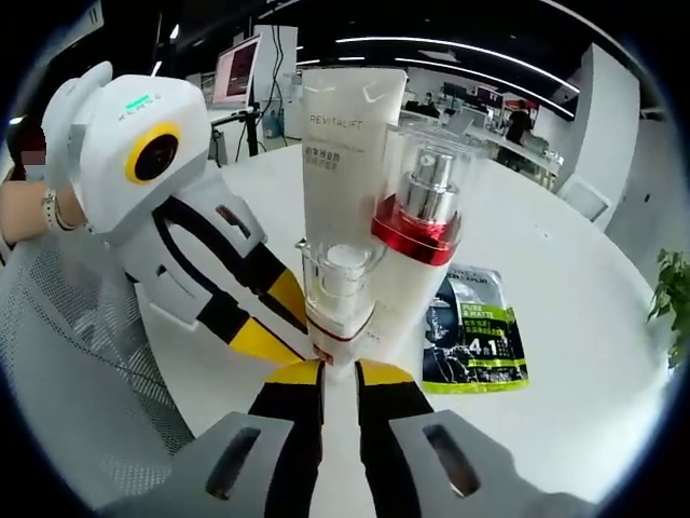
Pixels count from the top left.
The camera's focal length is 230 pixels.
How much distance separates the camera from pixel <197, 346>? The estimated depth of pixel <197, 346> from the camera is 0.166 metres.
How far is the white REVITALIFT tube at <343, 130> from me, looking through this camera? The image puts the white REVITALIFT tube at <343, 130> at a depth of 0.091 metres.
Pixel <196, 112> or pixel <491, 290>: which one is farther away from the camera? Between pixel <196, 112> and pixel <491, 290>, the object deeper in the scene is pixel <491, 290>.
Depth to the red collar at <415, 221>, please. From the viewpoint of this photo, the red collar at <415, 221> is 0.086 metres away.
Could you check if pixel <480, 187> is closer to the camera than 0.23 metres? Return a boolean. false
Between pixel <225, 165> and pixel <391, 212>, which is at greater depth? From the camera's viewpoint, the farther of pixel <225, 165> and pixel <391, 212> is pixel <225, 165>.
